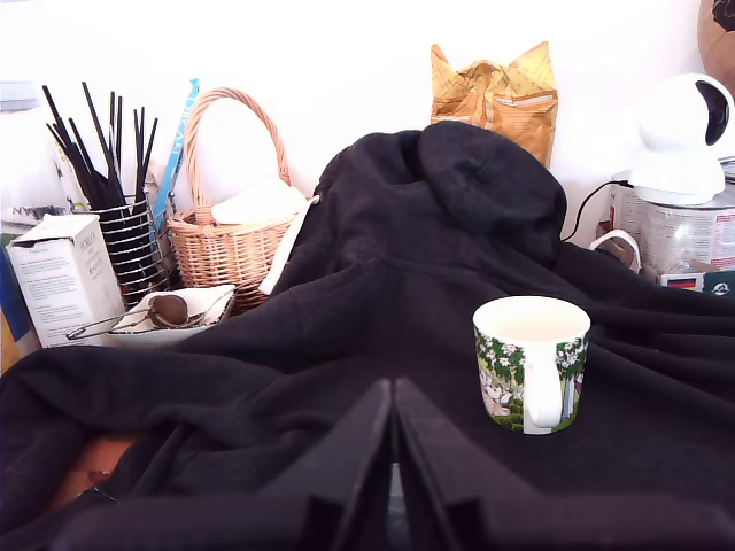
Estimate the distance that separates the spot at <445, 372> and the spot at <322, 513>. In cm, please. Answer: 41.5
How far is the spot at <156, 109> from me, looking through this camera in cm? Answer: 71.8
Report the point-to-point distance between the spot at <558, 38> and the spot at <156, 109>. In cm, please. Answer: 53.4
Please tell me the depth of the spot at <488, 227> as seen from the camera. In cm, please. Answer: 56.9
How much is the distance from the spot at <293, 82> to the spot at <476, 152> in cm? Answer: 27.6
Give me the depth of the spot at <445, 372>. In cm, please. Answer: 46.7
